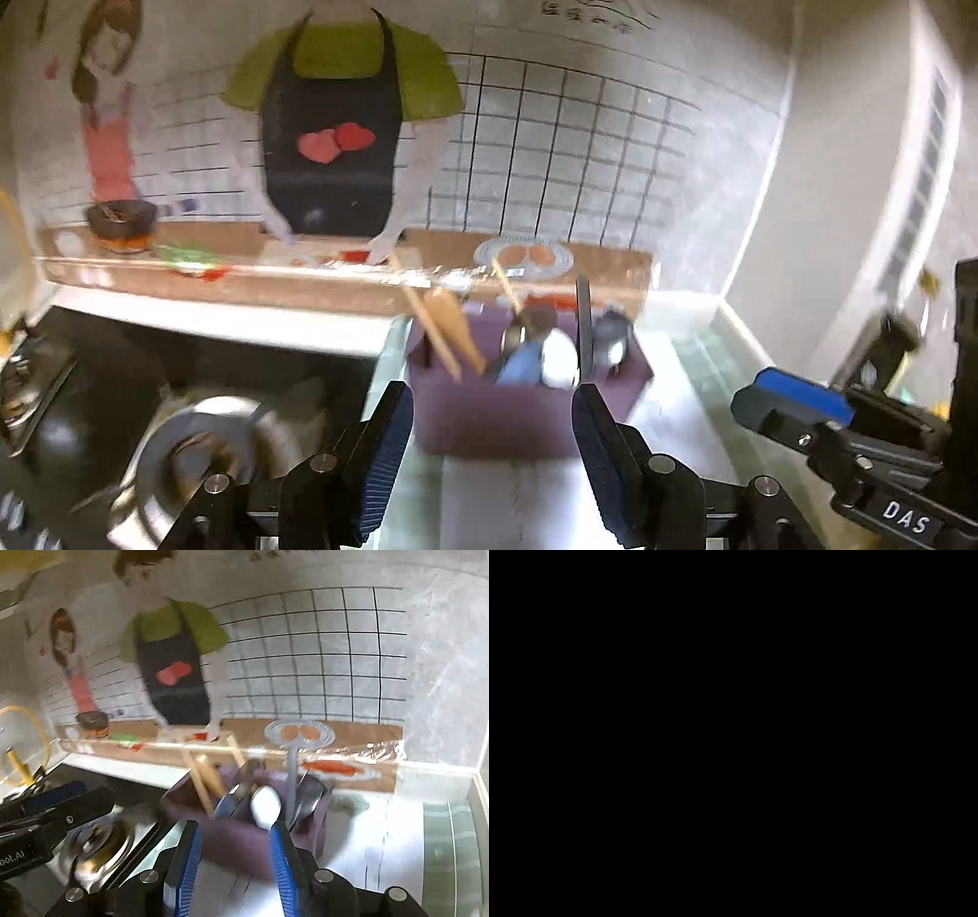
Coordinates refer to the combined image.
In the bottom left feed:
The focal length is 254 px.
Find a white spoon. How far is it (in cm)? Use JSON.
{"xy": [265, 805], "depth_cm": 27.6}
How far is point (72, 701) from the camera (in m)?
0.678
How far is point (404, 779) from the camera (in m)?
0.327
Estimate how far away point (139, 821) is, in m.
0.422
